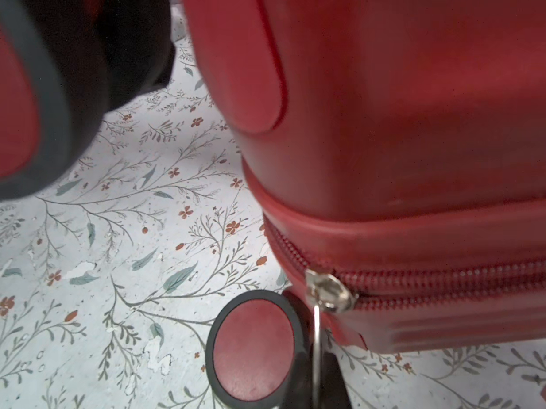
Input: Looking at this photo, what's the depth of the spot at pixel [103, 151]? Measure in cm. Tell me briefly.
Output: It's roughly 42.6 centimeters from the lens.
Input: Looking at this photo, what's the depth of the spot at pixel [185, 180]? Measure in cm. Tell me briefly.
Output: It's roughly 33.5 centimeters from the lens.
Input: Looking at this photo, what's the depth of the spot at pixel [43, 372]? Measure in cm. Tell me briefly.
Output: It's roughly 25.8 centimeters from the lens.
